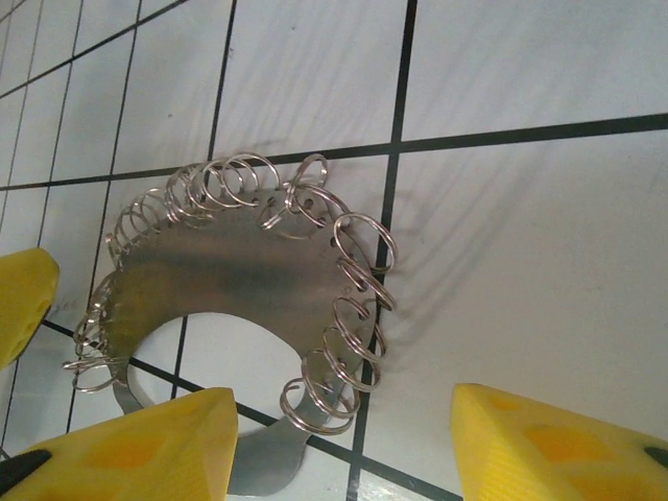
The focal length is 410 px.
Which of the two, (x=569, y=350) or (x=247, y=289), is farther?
(x=247, y=289)

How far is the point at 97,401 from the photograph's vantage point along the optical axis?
0.226 meters

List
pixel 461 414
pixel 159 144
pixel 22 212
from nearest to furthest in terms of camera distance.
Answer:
pixel 461 414 < pixel 159 144 < pixel 22 212

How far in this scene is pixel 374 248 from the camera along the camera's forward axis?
0.439ft

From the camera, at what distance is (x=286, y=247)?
0.155m

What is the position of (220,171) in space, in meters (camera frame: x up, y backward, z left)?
(0.038, -0.187, 0.051)

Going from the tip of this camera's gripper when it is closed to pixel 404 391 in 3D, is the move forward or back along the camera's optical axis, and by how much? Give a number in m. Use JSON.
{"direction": "forward", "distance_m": 0.028}

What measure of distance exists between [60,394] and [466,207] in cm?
27.0

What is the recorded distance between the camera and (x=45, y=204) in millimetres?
315

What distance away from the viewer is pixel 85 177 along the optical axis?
0.911 feet

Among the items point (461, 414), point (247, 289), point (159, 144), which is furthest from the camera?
point (159, 144)

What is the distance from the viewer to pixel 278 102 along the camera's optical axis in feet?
0.564

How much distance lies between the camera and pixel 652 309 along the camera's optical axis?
90 mm

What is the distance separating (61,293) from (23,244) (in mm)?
94

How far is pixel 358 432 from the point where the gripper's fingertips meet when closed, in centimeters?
4.2

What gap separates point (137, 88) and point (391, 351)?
22.7cm

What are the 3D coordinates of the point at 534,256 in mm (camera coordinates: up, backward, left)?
(0, -106, -52)

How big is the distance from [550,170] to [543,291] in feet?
0.103

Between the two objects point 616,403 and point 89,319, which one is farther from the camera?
point 89,319

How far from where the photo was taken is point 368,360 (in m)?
0.124

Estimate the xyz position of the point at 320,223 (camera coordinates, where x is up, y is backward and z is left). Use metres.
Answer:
(0.011, -0.146, 0.004)

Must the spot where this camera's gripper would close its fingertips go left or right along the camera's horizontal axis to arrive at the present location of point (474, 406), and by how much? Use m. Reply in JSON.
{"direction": "right", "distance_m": 0.025}

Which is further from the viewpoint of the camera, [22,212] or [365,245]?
[22,212]

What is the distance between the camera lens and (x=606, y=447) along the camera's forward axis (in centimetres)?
6.4

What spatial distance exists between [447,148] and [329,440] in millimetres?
100

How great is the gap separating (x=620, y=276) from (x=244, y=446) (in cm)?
13.5

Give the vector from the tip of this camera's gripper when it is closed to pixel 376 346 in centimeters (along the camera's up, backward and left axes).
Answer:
(0.6, -3.5, -1.1)
